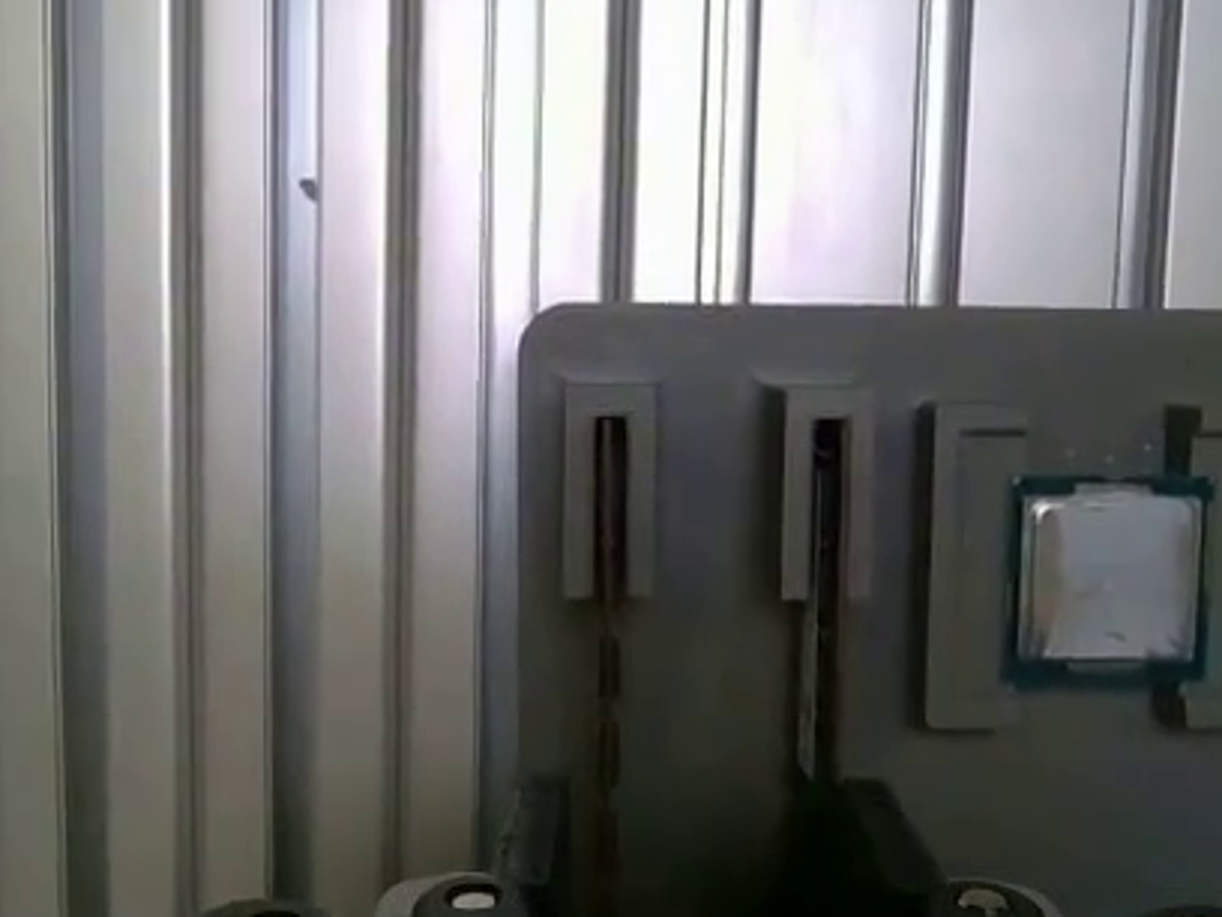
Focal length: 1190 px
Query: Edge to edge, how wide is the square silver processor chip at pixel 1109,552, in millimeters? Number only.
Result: 33
